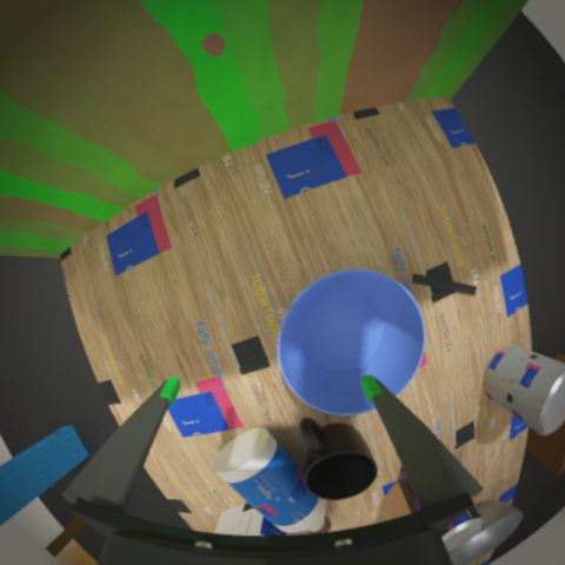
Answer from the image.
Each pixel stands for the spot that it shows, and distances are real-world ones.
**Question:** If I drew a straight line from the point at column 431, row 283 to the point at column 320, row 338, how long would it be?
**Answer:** 12.7 centimetres

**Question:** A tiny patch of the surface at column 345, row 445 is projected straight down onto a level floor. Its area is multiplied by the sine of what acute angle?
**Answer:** 0 deg

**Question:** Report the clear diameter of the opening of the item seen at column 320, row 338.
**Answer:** 11.5 centimetres

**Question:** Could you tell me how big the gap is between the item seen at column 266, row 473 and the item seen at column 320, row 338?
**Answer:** 6.6 centimetres

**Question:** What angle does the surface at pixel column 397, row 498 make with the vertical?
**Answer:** 0 deg

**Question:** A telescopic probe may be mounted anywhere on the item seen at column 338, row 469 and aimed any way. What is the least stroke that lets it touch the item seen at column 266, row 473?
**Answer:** 0.5 centimetres

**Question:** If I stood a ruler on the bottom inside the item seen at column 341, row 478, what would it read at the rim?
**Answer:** 5.0 centimetres

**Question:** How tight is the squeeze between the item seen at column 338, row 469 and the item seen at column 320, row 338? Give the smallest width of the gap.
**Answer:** 3.1 centimetres

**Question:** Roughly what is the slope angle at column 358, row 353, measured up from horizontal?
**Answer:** 0 deg

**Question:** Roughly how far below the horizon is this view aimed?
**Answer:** 86 deg

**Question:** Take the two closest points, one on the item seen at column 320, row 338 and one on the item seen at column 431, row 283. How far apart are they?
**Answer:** 3.9 centimetres

